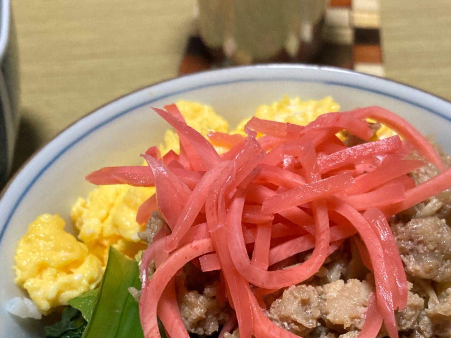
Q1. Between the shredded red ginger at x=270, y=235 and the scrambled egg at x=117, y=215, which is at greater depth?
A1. the scrambled egg

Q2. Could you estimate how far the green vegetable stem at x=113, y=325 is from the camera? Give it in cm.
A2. 19.4 centimetres

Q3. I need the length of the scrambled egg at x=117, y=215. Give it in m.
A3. 0.100 metres

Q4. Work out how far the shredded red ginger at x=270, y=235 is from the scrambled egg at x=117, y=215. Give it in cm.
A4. 5.5 centimetres

